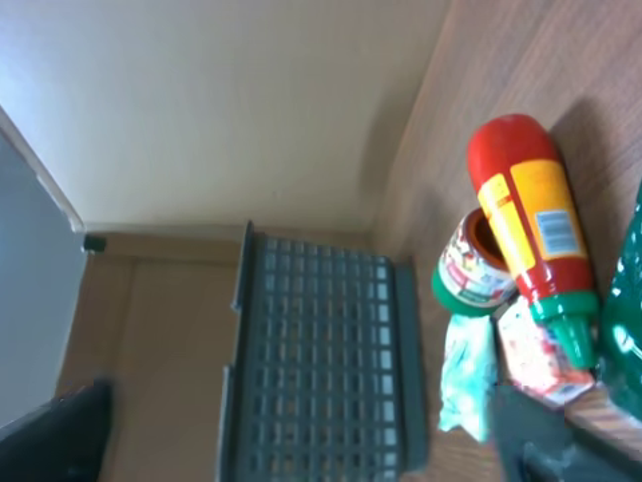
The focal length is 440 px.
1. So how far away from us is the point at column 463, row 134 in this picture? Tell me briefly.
Estimated at 52.9cm.
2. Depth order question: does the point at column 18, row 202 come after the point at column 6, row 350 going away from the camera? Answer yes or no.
yes
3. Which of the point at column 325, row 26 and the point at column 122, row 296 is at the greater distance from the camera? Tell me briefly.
The point at column 122, row 296 is the farther one.
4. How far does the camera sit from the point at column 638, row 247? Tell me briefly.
Close to 23.4cm.
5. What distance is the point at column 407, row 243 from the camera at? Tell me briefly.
I'd estimate 77.3cm.
